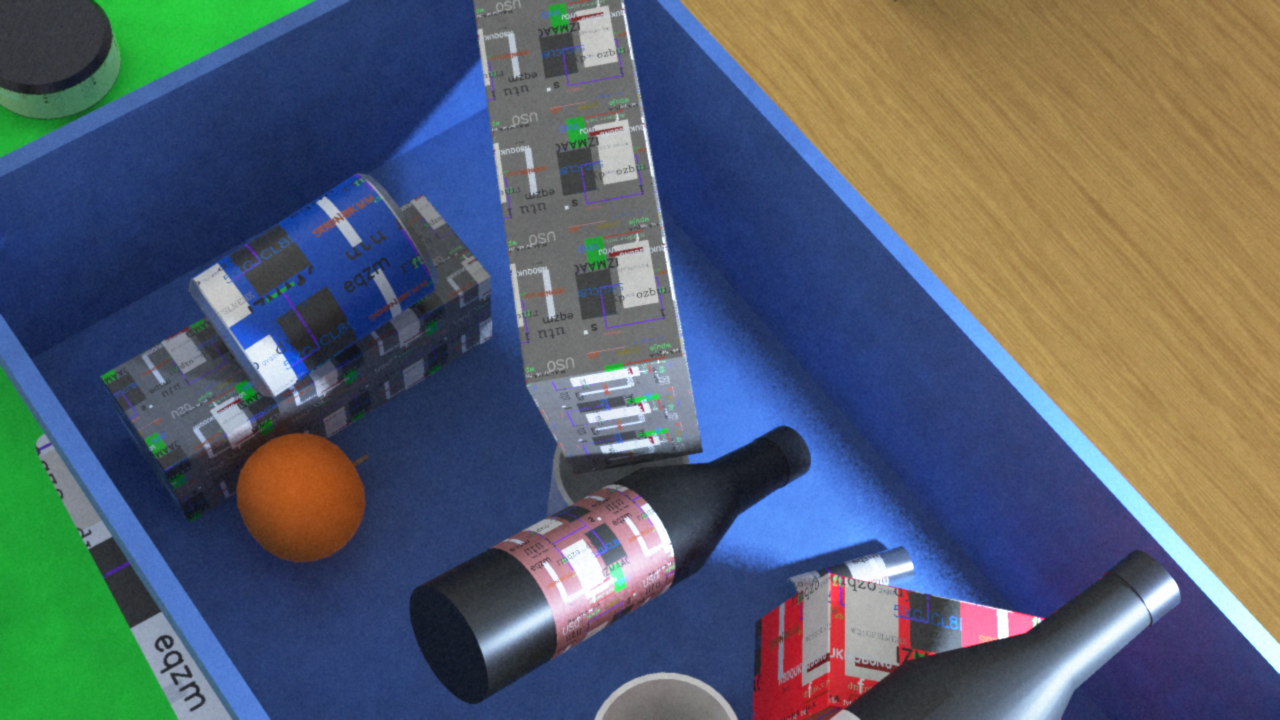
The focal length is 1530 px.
> How far off is the bottle at x=589, y=564 from whoever took this picture? Use a full sentence.
Measured from the camera, the bottle at x=589, y=564 is 28.2 inches away.
> Please report the distance between the lens and the box at x=585, y=232. Use a full sentence.
In this image, the depth of the box at x=585, y=232 is roughly 26.9 inches.
> Check which of the spot at x=1195, y=75 and the can at x=315, y=283 is farther from the camera. Use a full sentence.
For the spot at x=1195, y=75 versus the can at x=315, y=283, the deeper object is the spot at x=1195, y=75.
> Measure the straight-line distance from the bottle at x=589, y=564 to the can at x=315, y=283. Use a full sentence.
The actual distance between the bottle at x=589, y=564 and the can at x=315, y=283 is close to 7.9 inches.
> From the camera, how far is the spot at x=1180, y=245? Use a full sentence.
The estimated depth of the spot at x=1180, y=245 from the camera is 75.1 inches.
> How far back from the lens is the spot at x=328, y=718? Use a full sentence.
The z-distance from the camera to the spot at x=328, y=718 is 32.3 inches.
> Report the depth value at the spot at x=466, y=145. Use a full sentence.
Along the camera's viewing axis, the spot at x=466, y=145 is 39.1 inches out.
> Say the depth of the spot at x=1119, y=372. Use a full sentence.
The estimated depth of the spot at x=1119, y=372 from the camera is 71.5 inches.
